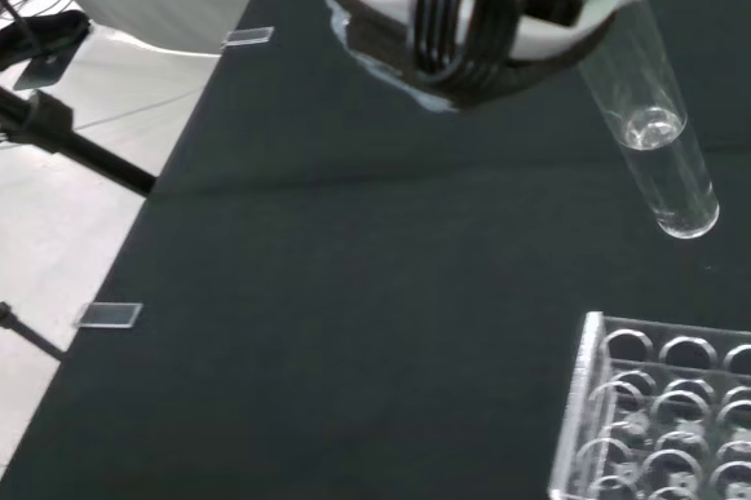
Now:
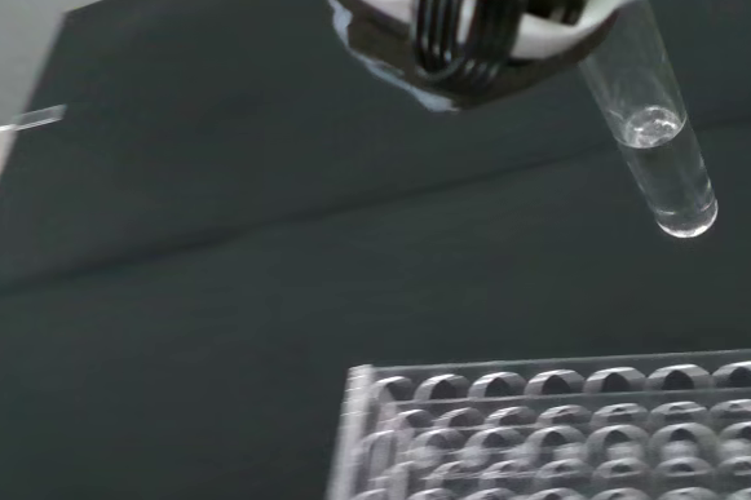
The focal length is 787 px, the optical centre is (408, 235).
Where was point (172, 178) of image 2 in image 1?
[375, 111]
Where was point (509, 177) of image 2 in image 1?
[742, 155]
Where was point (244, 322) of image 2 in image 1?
[438, 259]
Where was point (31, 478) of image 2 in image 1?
[216, 370]
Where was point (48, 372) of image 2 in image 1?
[240, 275]
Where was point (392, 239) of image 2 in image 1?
[602, 200]
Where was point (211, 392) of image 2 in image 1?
[399, 320]
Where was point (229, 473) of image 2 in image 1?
[412, 401]
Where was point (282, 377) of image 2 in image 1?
[473, 318]
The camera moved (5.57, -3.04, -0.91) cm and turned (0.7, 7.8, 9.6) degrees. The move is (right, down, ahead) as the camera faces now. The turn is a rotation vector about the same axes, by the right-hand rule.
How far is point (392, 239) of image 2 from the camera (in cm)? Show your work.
Match in image 1: (602, 200)
Lens distortion: small
With the camera's turn undone = (602, 200) rotated by (-0.7, -7.8, -9.6) degrees = (484, 188)
Disparity in x = 484 - 392 = 92 px
Pixels from centre = 484 - 408 = 76 px
Depth = (focal length * move right - pixels from centre * move ahead) / disparity = (787 * 5.57 - 76 * (-0.91)) / 92 = (4383.59 - (-69.16)) / 92 = 4452.75 / 92 = 48.4 cm
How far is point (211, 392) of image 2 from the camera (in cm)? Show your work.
Match in image 1: (399, 320)
Lens distortion: small
With the camera's turn undone = (399, 320) rotated by (-0.7, -7.8, -9.6) degrees = (307, 340)
Disparity in x = 307 - 211 = 96 px
Pixels from centre = 307 - 408 = -101 px
Depth = (focal length * move right - pixels from centre * move ahead) / disparity = (787 * 5.57 - (-101) * (-0.91)) / 96 = (4383.59 - 91.91) / 96 = 4291.68 / 96 = 44.7 cm
